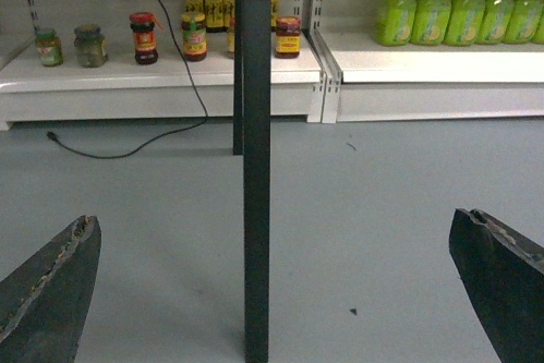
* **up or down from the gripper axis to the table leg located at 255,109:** down
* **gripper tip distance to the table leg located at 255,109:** 44.6 centimetres
